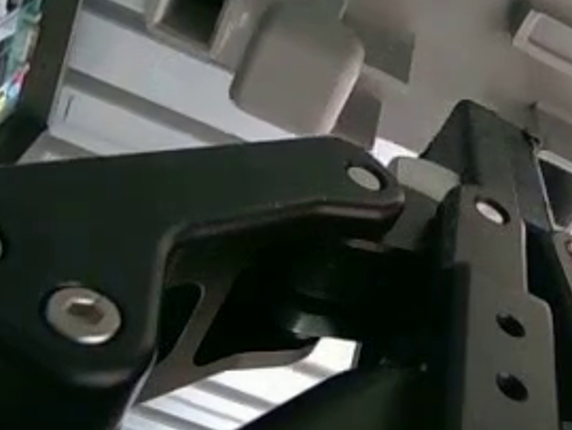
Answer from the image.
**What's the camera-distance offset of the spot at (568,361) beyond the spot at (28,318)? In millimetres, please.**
31 millimetres

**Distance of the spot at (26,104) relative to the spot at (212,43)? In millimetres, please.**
107 millimetres

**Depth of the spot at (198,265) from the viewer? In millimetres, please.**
98 millimetres

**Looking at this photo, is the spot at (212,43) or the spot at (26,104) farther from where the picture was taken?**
the spot at (26,104)

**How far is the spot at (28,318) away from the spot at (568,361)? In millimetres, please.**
67 millimetres

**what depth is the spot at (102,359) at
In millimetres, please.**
74 millimetres

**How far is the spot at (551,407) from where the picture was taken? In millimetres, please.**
84 millimetres

